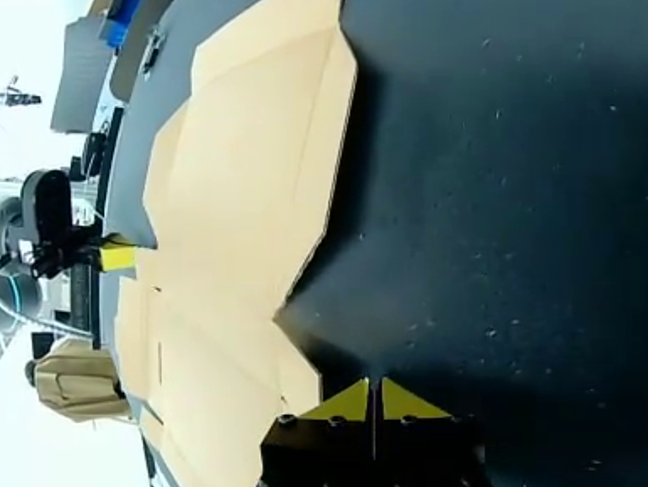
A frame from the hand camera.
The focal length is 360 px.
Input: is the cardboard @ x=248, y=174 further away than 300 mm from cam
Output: Nope
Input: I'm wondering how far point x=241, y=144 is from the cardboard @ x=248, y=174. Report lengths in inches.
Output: 0.9 in
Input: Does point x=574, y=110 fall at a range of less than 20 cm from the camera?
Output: Yep
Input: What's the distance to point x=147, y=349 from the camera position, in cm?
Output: 33.3 cm
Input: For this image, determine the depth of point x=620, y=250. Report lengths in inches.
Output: 2.4 in
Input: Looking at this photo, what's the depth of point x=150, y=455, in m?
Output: 3.356 m
